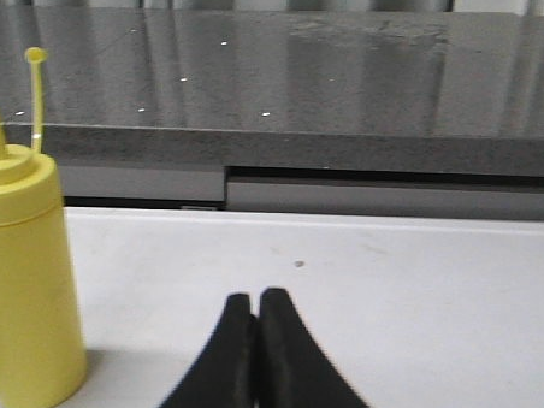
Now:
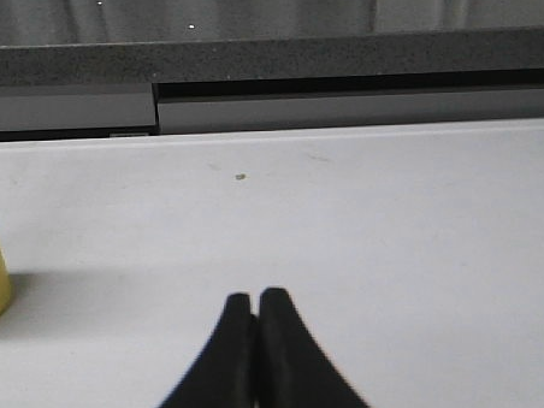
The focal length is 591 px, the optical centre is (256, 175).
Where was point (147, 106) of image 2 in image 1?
[218, 183]
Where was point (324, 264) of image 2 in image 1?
[374, 369]
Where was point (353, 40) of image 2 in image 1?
[417, 140]
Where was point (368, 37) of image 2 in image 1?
[432, 139]
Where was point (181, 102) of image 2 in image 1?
[249, 182]
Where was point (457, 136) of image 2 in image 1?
[516, 239]
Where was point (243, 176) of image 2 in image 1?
[302, 263]
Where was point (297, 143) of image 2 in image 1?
[357, 232]
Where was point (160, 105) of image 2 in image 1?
[230, 183]
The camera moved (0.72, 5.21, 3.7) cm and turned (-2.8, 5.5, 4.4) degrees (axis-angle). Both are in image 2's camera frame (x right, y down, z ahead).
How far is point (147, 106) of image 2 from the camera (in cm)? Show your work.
In image 1: (218, 183)
Lens distortion: small
Without the rotation = (218, 183) rotated by (2.8, -5.5, -4.4) degrees = (160, 159)
Parallax in y = 159 - 106 = 53 px
Pixels from centre = 159 - 175 = -16 px
Depth = (focal length × move down - pixels from centre × move ahead) / parallax = (591 × 5.21 - (-16) × 3.7) / 53 = (3079.11 - (-59.2)) / 53 = 3138.31 / 53 = 59.2 cm
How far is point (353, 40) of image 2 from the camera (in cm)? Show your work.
In image 1: (417, 140)
Lens distortion: small
Without the rotation = (417, 140) rotated by (2.8, -5.5, -4.4) degrees = (354, 102)
Parallax in y = 102 - 40 = 62 px
Pixels from centre = 102 - 175 = -73 px
Depth = (focal length × move down - pixels from centre × move ahead) / parallax = (591 × 5.21 - (-73) × 3.7) / 62 = (3079.11 - (-270.1)) / 62 = 3349.21 / 62 = 54.0 cm
